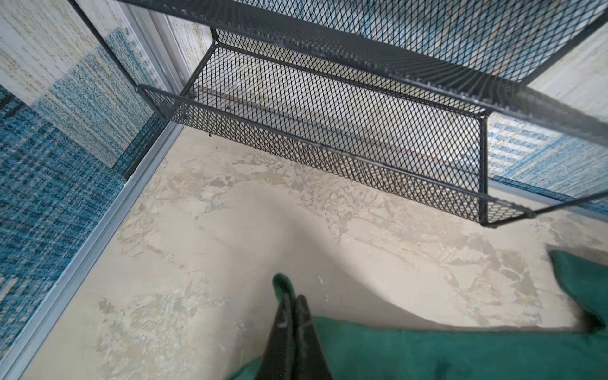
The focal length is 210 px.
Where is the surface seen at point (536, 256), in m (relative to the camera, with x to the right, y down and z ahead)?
(0.293, 0.082, 0.255)

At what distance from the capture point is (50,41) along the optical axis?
0.203m

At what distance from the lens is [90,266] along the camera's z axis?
0.774ft

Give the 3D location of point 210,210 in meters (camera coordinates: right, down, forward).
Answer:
(-0.102, 0.031, 0.265)

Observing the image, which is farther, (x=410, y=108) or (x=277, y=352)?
(x=410, y=108)

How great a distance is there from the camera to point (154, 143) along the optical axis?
1.164 ft

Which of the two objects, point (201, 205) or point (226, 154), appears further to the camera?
point (226, 154)

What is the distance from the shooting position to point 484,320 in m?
0.225

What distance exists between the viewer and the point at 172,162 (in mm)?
291

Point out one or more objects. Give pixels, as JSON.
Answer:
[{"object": "black mesh rack", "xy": [328, 138]}]

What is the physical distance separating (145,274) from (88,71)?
0.223 m

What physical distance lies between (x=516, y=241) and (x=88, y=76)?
54.0 centimetres

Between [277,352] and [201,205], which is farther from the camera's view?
[201,205]

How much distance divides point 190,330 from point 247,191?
0.150m

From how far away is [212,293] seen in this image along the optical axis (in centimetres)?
22.7

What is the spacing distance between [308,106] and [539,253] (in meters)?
0.333

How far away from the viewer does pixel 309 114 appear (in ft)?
1.018

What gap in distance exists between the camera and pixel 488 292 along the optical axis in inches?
9.30
